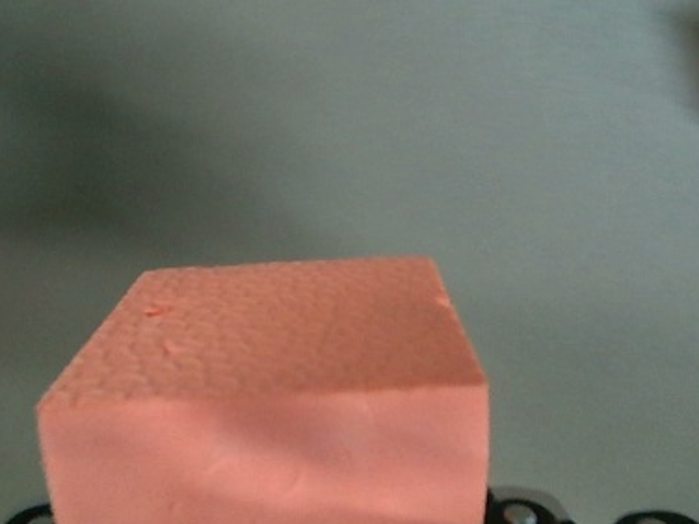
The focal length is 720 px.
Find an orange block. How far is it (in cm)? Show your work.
Pixel: (266, 430)
Endpoints: (41, 441), (486, 441)
Size in the image = 486 - 41 = 445 px
True size ≈ 5.9 cm
Distance from the camera = focal length × true size / size in the image = 720 × 5.9 / 445 = 9.5 cm
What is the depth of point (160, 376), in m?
0.10
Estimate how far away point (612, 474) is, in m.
0.36
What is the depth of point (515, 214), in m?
0.33
